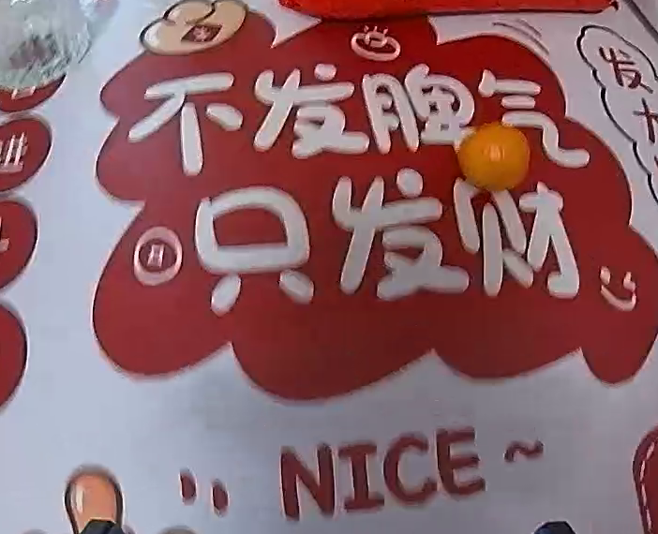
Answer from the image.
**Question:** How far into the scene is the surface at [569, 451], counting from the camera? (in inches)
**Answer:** 10.1 in

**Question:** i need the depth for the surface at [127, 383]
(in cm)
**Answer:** 25.5 cm

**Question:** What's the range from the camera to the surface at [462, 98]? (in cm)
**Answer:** 36.6 cm

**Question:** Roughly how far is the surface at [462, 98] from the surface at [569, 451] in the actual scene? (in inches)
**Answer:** 9.1 in

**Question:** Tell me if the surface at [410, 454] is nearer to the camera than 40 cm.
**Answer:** yep

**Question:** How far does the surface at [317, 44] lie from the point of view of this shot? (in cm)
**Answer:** 38.0 cm

